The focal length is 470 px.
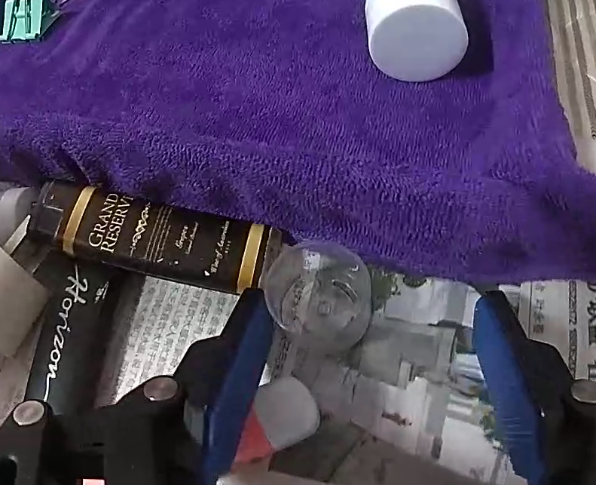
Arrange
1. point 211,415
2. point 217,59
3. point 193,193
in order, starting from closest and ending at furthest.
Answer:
point 211,415
point 193,193
point 217,59

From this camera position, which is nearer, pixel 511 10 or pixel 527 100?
pixel 527 100

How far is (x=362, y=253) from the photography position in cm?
12.7

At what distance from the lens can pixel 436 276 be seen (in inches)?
4.98

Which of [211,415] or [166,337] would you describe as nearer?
[211,415]

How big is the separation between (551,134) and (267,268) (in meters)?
0.085

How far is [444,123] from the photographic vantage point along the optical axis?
0.151 meters

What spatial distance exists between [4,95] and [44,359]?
0.507 feet

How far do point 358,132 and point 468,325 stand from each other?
7.4 centimetres

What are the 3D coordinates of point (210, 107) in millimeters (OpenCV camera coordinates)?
(-34, -50, 169)

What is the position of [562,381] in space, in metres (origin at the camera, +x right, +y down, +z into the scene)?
(0.047, 0.027, 0.073)

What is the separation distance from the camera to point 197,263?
128mm

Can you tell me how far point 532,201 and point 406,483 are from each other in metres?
0.075

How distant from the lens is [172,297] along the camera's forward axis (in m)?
0.138

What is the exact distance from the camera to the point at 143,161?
0.405 ft

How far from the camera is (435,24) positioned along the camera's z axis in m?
0.139

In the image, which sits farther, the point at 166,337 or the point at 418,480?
the point at 166,337

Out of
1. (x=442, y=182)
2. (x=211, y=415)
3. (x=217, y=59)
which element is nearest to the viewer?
(x=211, y=415)

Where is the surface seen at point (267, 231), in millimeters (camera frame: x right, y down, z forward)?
(-9, -3, 133)

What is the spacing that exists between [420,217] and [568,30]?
0.155 meters

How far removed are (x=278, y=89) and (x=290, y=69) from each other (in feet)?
0.039

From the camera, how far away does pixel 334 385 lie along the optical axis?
4.69 inches

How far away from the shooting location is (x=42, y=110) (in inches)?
7.36
